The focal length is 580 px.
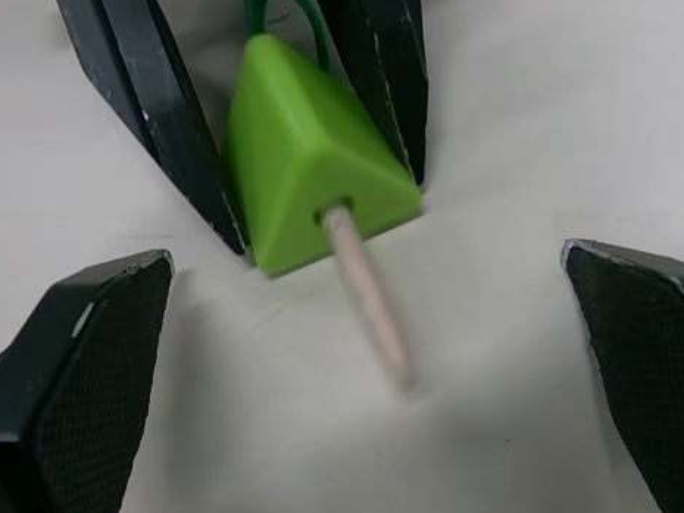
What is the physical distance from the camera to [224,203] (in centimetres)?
10.0

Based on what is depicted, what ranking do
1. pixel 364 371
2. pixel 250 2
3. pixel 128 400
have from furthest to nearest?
pixel 250 2 → pixel 364 371 → pixel 128 400

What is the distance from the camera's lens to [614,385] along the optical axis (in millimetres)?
89

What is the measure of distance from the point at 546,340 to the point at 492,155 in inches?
1.51

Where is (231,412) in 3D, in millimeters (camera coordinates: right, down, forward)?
(-19, 27, 101)

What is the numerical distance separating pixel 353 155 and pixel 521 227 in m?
0.038

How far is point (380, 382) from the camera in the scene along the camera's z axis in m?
0.102

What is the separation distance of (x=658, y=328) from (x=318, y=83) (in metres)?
0.067

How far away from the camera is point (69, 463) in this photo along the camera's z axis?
6.2 centimetres

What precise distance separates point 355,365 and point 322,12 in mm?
77

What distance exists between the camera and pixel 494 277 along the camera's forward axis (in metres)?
0.108

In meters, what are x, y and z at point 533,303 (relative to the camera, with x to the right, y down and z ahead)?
(0.034, 0.008, 0.105)

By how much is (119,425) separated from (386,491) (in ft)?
0.144

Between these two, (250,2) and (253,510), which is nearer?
(253,510)

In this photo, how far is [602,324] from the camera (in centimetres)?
9.1

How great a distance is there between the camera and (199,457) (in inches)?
3.86

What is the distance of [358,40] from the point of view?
11.0cm

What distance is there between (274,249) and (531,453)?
0.054 meters

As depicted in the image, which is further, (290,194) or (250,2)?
(250,2)

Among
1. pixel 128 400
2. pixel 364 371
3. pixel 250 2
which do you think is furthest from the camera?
pixel 250 2

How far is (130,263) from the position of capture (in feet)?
0.288

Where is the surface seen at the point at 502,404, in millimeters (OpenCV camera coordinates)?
(27, 25, 99)

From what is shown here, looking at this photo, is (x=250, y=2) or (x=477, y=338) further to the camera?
(x=250, y=2)
